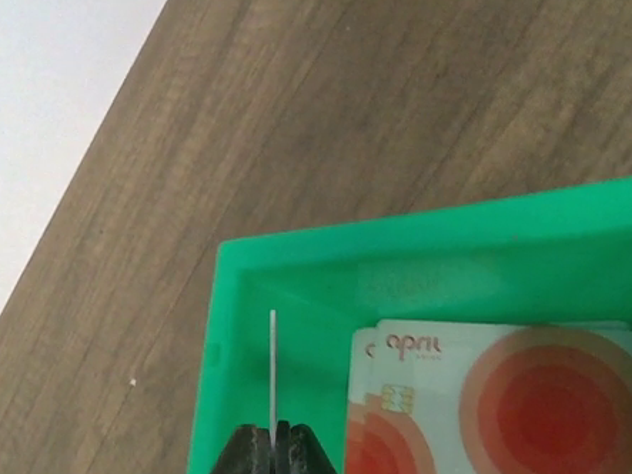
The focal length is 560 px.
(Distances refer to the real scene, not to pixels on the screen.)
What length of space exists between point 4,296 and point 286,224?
253 millimetres

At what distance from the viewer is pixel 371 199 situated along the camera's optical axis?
0.24 metres

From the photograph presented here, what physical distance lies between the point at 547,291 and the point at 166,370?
193mm

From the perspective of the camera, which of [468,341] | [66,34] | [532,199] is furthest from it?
[66,34]

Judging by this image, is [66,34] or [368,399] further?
[66,34]

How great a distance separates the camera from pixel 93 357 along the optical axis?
1.020 feet

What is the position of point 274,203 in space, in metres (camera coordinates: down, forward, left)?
(-0.016, 0.272, 0.021)

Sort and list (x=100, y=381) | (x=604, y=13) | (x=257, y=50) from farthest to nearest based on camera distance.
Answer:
1. (x=257, y=50)
2. (x=100, y=381)
3. (x=604, y=13)

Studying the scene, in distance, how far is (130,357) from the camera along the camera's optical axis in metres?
0.29

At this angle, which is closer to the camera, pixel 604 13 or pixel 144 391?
pixel 604 13

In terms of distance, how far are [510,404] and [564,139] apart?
0.10 metres

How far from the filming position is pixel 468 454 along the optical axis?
6.72 inches

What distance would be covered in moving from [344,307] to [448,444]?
0.176 ft

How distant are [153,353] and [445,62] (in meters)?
0.20

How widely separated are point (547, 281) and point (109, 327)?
0.25 metres

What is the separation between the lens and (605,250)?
0.393 feet

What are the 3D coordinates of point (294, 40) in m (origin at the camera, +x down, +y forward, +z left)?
(-0.106, 0.305, 0.012)

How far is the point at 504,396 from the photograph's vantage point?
0.17m

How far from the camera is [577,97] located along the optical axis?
0.679 ft

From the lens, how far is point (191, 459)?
14.7 centimetres

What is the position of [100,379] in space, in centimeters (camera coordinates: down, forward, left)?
(8.0, 30.0, 12.1)

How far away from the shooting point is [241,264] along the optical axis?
0.525 feet
